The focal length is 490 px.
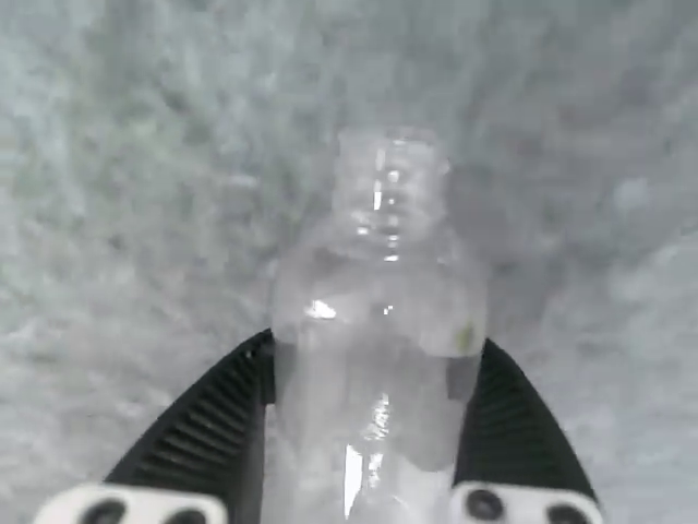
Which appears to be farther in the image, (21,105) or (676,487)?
(676,487)

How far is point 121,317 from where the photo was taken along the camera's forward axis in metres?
0.131

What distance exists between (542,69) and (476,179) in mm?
26

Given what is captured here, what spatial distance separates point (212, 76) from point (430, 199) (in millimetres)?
53

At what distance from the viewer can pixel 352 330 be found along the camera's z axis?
11.6 centimetres

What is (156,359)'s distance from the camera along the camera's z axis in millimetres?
136

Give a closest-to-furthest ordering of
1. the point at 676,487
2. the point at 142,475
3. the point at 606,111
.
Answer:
the point at 142,475
the point at 606,111
the point at 676,487

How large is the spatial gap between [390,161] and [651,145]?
5.7 centimetres

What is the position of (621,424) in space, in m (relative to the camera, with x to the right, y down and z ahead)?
(0.074, 0.046, 0.140)

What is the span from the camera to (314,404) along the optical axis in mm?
125

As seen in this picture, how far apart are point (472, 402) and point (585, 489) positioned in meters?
0.027

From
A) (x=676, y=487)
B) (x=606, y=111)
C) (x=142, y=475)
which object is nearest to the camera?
(x=142, y=475)

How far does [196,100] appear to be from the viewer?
10.6cm

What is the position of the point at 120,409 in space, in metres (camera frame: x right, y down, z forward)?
(-0.069, 0.043, 0.144)

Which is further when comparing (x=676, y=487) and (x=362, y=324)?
(x=676, y=487)

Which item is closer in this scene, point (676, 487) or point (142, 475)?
point (142, 475)

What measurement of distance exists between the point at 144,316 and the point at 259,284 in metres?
0.033

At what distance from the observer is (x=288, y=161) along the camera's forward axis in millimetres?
111

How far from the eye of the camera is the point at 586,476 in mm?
83

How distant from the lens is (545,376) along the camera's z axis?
0.134 m

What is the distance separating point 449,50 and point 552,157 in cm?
3.2

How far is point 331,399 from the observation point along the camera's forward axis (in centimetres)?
12.4

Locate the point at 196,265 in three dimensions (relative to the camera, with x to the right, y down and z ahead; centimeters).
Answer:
(-4.1, 0.1, 12.4)
